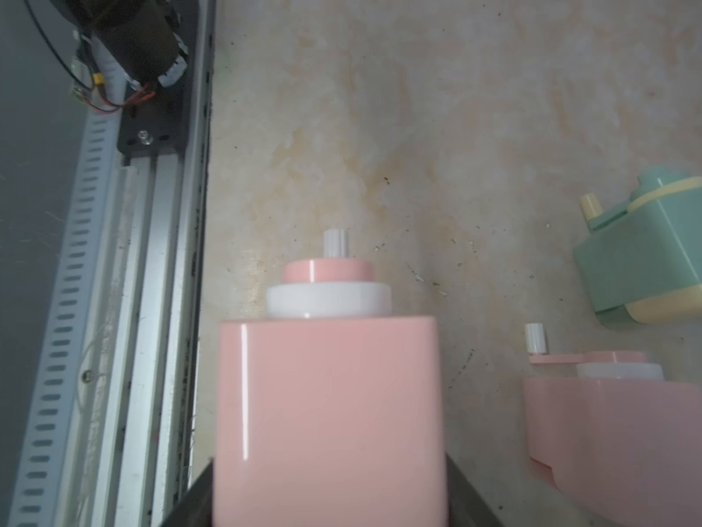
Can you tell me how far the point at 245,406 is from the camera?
0.059 m

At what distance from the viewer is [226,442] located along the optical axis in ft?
0.195

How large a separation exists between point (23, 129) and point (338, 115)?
13.59 inches

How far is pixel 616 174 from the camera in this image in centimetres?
26.7

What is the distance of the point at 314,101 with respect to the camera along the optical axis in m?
0.308

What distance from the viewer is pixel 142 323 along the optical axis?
0.806 feet

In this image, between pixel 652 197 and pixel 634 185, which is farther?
pixel 634 185

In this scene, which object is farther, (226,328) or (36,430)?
(36,430)

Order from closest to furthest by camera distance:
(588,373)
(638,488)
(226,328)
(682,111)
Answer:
(226,328)
(638,488)
(588,373)
(682,111)

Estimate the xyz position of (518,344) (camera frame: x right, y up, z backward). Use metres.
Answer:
(0.127, -0.058, -0.230)

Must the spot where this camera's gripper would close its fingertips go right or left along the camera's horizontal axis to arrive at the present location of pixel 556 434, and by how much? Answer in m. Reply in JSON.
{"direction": "right", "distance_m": 0.122}

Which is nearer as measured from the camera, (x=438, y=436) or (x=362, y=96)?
(x=438, y=436)

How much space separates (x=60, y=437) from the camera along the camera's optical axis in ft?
0.717

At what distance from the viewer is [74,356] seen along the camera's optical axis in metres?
0.236

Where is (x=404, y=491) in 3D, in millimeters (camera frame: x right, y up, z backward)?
(11, -44, -60)

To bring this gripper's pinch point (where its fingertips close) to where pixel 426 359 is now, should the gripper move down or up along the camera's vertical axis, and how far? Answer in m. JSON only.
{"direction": "up", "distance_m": 0.036}

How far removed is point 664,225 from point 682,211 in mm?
11

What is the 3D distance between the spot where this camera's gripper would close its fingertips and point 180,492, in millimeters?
208

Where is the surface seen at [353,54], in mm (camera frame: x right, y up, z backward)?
(2, 204, -322)

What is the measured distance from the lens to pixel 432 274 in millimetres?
249

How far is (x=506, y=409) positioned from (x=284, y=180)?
0.256 m

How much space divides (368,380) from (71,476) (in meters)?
0.302

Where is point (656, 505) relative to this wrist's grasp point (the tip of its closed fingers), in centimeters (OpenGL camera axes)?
(14.3, -4.6, -4.4)

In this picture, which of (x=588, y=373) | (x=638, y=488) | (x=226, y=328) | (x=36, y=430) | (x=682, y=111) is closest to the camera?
(x=226, y=328)

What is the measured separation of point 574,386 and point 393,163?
20.6 cm

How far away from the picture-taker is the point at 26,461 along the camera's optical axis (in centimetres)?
21.5

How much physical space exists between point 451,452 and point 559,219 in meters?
0.194
